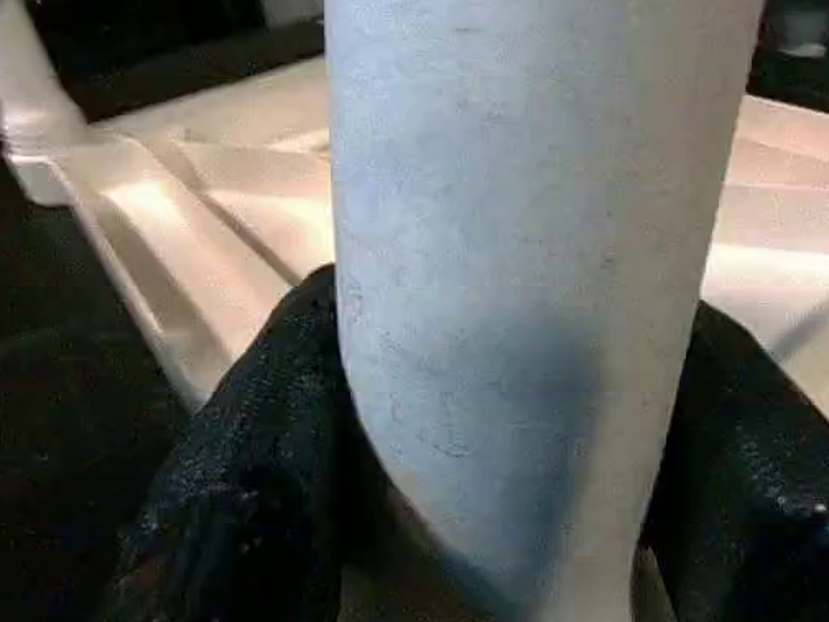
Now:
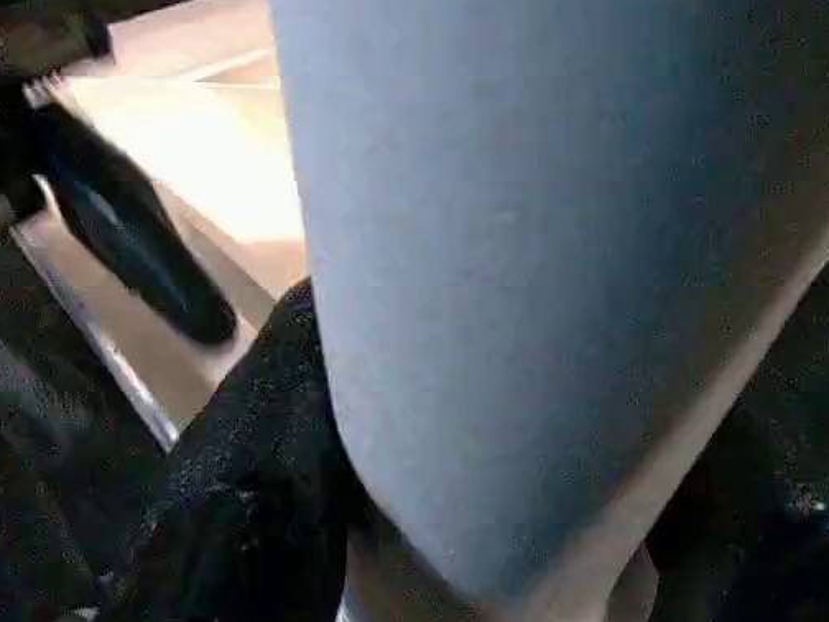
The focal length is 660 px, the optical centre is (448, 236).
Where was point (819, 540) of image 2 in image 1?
on the gripper
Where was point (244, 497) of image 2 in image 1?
on the gripper
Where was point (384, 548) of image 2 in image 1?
on the gripper
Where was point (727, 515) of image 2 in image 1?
on the gripper
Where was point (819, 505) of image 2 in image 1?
on the gripper
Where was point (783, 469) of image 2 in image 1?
on the gripper
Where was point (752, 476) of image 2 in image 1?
on the gripper
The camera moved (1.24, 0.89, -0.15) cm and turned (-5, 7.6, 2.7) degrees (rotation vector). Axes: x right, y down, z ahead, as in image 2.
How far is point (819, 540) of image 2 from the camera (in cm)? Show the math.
Same point in image 1: it moves with the camera, so can't triangulate
Estimated depth ≈ 6.1 cm
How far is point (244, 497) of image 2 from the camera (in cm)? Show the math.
Same point in image 1: it moves with the camera, so can't triangulate
Estimated depth ≈ 6.1 cm
